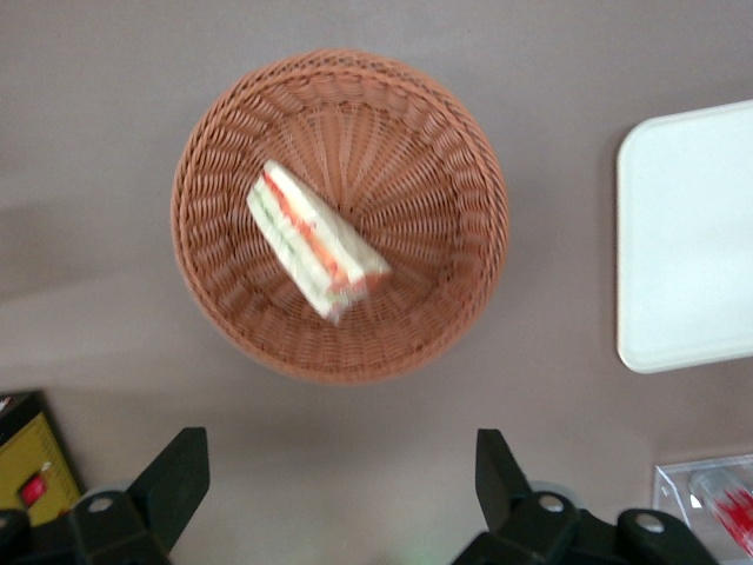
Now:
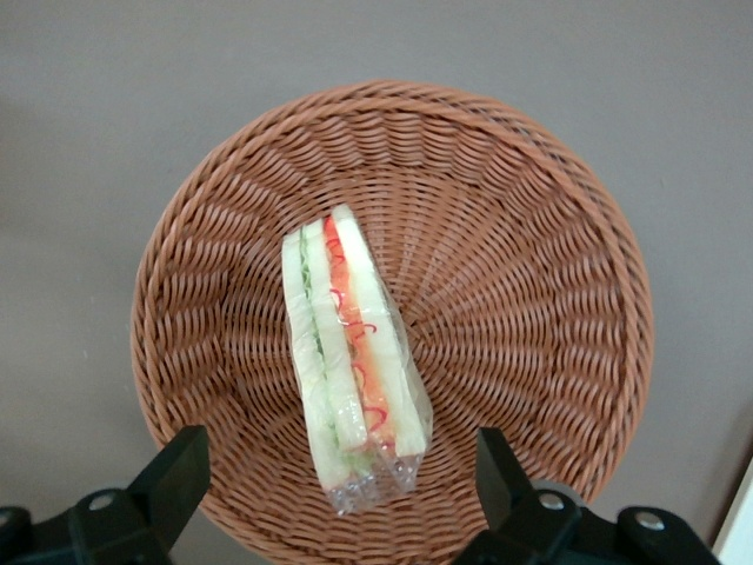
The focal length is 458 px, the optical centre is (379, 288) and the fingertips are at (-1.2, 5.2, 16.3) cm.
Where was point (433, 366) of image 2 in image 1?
[376, 229]
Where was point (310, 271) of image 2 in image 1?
[269, 210]
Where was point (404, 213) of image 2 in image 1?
[309, 144]
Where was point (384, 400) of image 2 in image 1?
[332, 259]
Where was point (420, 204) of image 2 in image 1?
[316, 133]
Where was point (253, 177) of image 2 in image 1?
[208, 171]
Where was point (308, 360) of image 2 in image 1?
[288, 259]
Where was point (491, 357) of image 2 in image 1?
[408, 206]
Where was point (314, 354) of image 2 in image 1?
[290, 254]
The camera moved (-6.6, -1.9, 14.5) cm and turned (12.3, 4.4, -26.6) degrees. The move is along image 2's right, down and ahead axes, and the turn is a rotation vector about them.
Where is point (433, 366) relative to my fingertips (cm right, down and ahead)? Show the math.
In image 1: (376, 229)
Lens distortion: small
Without the rotation = (376, 229) rotated by (-12.3, -4.4, 26.6) degrees = (346, 321)
Parallax in x = 346 - 433 = -87 px
Pixels from centre = 346 - 379 = -33 px
Depth = (focal length * move right - pixels from centre * move ahead) / parallax = (458 * (-6.6) - (-33) * 14.5) / (-87) = (-3022.8 - (-478.5)) / (-87) = -2544.3 / (-87) = 29.2 cm
Right of the camera = (x - centre x) * depth / focal length = (433 - 379) * 29.2 / 458 = 3.4 cm
Down from the camera = (y - centre y) * depth / focal length = (366 - 288) * 29.2 / 458 = 5.0 cm
From the fingertips = (right, down, depth) - fingertips = (3.4, 5.0, 29.2) - (-1.2, 5.2, 16.3) = (4.6, -0.2, 12.9) cm
Would closing now pinch that exact spot? no
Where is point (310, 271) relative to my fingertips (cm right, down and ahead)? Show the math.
In image 1: (269, 210)
Lens distortion: small
Without the rotation = (269, 210) rotated by (-12.3, -4.4, 26.6) degrees = (260, 256)
Parallax in x = 260 - 310 = -50 px
Pixels from centre = 260 - 379 = -119 px
Depth = (focal length * move right - pixels from centre * move ahead) / parallax = (458 * (-6.6) - (-119) * 14.5) / (-50) = (-3022.8 - (-1725.5)) / (-50) = -1297.3 / (-50) = 25.9 cm
Right of the camera = (x - centre x) * depth / focal length = (310 - 379) * 25.9 / 458 = -3.9 cm
Down from the camera = (y - centre y) * depth / focal length = (271 - 288) * 25.9 / 458 = -1.0 cm
From the fingertips = (right, down, depth) - fingertips = (-3.9, -1.0, 25.9) - (-1.2, 5.2, 16.3) = (-2.7, -6.2, 9.6) cm
Would closing now pinch that exact spot? no
